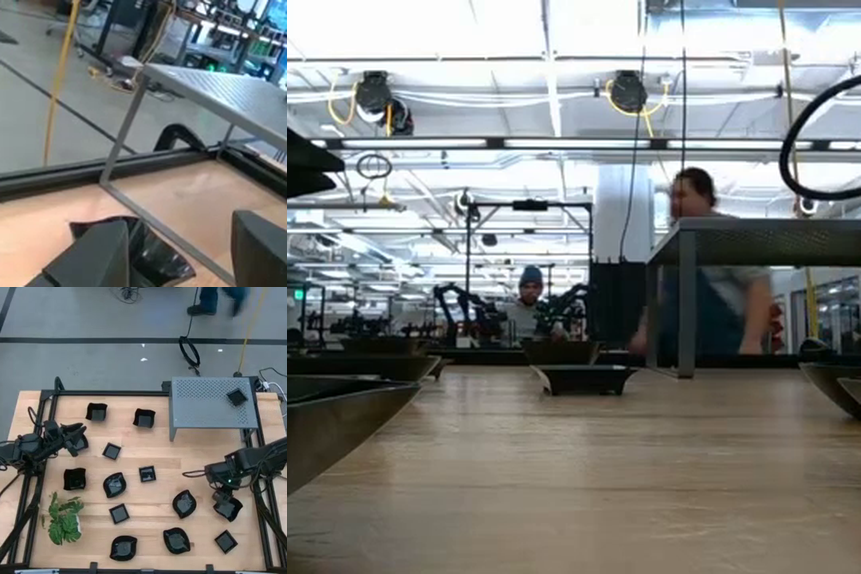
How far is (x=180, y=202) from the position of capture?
592 mm

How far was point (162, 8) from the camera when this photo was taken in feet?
13.188

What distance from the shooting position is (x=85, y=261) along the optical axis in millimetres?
78

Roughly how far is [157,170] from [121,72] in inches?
142.04

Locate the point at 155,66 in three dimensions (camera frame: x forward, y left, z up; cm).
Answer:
(50.4, -1.2, 8.2)

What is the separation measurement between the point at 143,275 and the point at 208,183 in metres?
0.337

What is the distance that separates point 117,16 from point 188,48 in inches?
28.14

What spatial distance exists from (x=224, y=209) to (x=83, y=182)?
0.655 ft

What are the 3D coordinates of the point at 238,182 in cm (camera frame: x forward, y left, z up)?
(74.1, -15.0, -6.2)

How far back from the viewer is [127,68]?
164.89 inches

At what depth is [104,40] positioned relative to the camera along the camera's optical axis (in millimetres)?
4139

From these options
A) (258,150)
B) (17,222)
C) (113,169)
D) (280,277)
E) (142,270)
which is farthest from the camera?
(258,150)

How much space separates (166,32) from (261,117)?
3.873 meters

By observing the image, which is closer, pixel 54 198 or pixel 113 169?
pixel 54 198

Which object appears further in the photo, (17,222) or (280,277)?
(17,222)

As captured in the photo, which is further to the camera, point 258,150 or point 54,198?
point 258,150

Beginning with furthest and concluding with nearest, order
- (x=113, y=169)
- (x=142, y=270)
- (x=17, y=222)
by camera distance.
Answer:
(x=113, y=169) → (x=17, y=222) → (x=142, y=270)

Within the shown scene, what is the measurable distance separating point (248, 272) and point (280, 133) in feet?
1.188

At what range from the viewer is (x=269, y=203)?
0.703 metres

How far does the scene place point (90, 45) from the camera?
14.731 ft

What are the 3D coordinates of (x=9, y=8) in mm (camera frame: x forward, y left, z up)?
(5092, 1477, 1489)

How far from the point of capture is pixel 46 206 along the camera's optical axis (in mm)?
461

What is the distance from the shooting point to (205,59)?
4.355 metres
